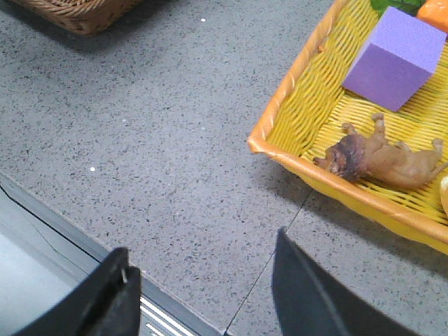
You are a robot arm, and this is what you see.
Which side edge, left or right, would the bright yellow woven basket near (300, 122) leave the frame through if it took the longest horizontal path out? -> left
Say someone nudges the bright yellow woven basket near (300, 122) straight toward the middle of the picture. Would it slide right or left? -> left
